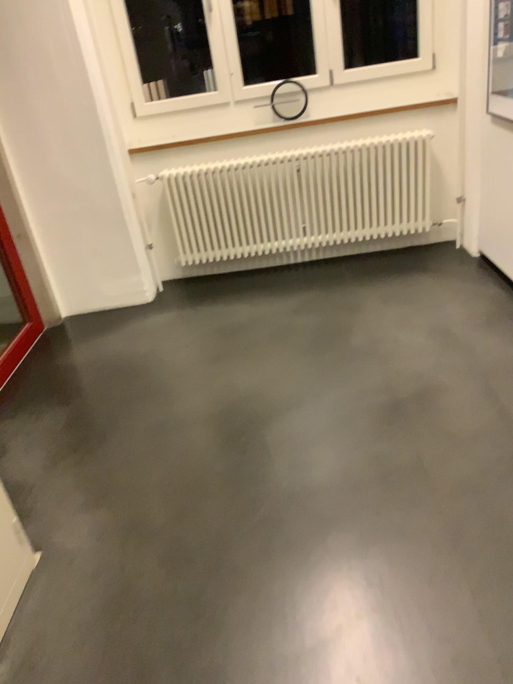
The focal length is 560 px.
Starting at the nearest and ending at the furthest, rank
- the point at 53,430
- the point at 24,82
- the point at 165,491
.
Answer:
the point at 165,491 < the point at 53,430 < the point at 24,82

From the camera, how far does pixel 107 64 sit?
10.6 feet

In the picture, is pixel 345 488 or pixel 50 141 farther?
pixel 50 141

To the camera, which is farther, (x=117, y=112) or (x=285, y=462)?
(x=117, y=112)

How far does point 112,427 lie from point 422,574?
1395 mm

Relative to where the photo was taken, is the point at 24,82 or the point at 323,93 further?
the point at 323,93

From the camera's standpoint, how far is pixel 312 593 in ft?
5.10

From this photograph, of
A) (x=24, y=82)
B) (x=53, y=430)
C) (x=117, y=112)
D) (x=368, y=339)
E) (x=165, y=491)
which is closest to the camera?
(x=165, y=491)

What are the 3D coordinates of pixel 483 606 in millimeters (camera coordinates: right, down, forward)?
(587, 699, 1452)

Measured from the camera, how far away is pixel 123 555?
1770mm

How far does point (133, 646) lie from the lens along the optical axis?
1.49 m

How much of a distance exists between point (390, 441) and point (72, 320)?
220 centimetres

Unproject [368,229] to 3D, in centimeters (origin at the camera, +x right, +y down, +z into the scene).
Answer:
(72, -67, 359)

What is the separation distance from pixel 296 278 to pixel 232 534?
2085 millimetres

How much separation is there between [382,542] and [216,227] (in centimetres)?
238

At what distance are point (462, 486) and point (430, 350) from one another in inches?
34.7

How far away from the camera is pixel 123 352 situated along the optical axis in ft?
9.89

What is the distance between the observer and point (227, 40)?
337 cm

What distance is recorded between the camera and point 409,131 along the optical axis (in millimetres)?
3500

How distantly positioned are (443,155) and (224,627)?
3025 millimetres

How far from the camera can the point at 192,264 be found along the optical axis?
376cm

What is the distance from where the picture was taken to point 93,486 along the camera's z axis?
6.83 feet

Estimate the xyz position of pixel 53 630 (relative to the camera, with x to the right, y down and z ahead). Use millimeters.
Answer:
(-563, 825, 1574)
